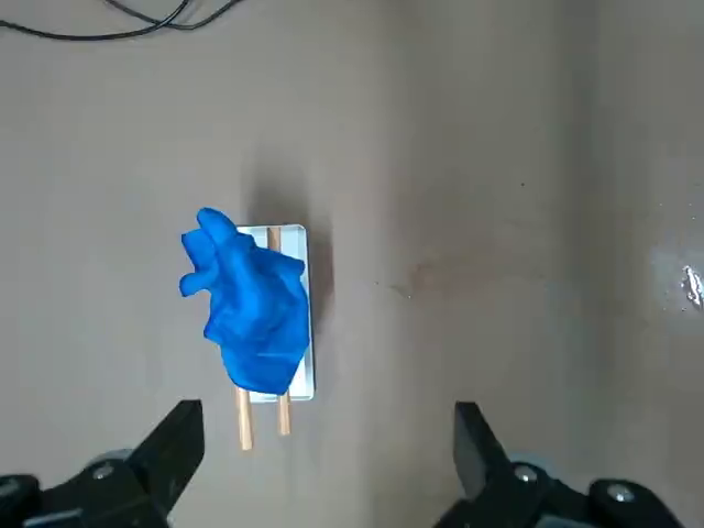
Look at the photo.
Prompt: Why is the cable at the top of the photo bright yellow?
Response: The cable at the top of the photo is not yellow; it is black.

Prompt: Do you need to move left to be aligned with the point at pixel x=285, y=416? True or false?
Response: true

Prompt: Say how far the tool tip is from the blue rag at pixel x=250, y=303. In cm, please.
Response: 25.8 centimetres

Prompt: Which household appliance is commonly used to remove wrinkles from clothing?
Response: A clothes iron.

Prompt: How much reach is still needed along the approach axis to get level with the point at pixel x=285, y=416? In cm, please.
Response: 37.0 centimetres

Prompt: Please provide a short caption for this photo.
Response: A crumpled blue item lies over a pale tray and wooden sticks on a grey surface, with dark gripper parts below.

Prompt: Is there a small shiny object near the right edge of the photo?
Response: Yes, there is.

